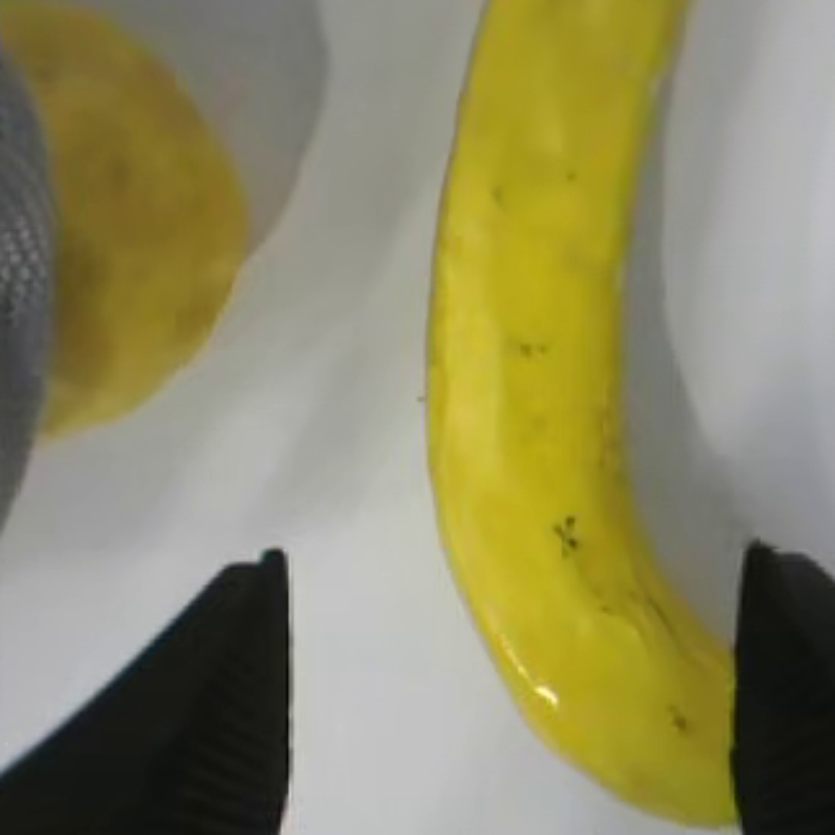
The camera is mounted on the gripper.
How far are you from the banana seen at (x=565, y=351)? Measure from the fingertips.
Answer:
roughly 10.5 centimeters
